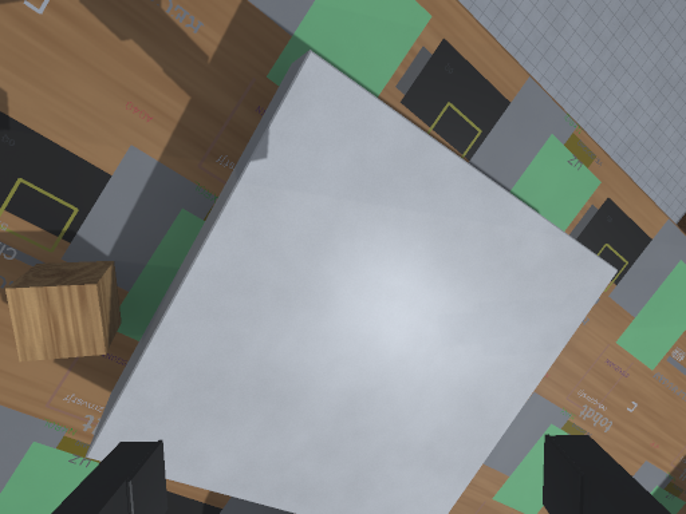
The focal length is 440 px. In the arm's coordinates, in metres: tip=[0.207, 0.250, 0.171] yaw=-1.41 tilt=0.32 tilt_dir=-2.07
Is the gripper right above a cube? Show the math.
Cube: at (64, 309)
Where the gripper would land: (287, 292)
Gap right in the image ≈ -0.100 m
Gap up in the image ≈ -0.003 m
Image right, in the arm's axes = (cos(yaw), sin(yaw)) = (cos(-1.41), sin(-1.41)) = (0.160, -0.987)
Image up, in the arm's axes = (-sin(yaw), cos(yaw)) = (0.987, 0.160)
Move = gap right × image right + gap up × image up = -0.100 × (0.160, -0.987) + (-0.003) × (0.987, 0.160) = (-0.019, 0.098) m
New position = tip + move = (0.207, 0.250) + (-0.019, 0.098) = (0.188, 0.348) m
Distance to move = √((-0.019)² + 0.098²) = 0.100 m
Lined up (within 0.02 m)? 0.100 ≥ 0.02, so no
